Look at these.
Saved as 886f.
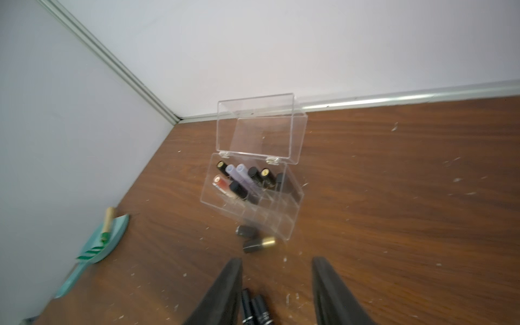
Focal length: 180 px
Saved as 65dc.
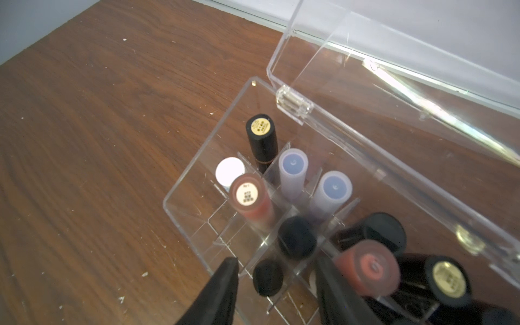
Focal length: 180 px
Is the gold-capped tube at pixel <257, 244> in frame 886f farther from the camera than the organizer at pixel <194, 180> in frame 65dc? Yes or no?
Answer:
Yes.
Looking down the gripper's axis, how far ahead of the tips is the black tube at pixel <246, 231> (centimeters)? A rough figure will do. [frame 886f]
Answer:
20 cm.
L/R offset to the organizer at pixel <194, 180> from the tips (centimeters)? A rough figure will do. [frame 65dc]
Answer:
Left by 9 cm.
